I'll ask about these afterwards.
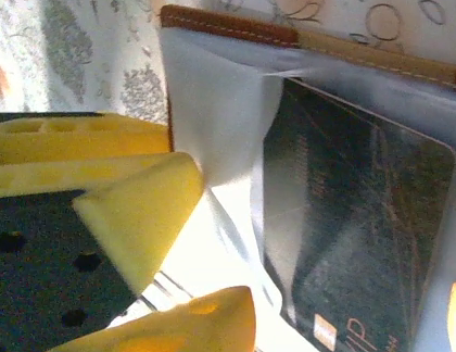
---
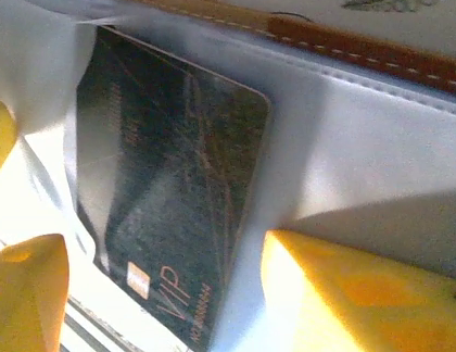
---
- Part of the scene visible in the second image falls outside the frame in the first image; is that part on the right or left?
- Right.
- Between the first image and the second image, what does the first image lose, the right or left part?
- Right.
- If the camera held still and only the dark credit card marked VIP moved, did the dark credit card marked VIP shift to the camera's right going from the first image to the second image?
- No.
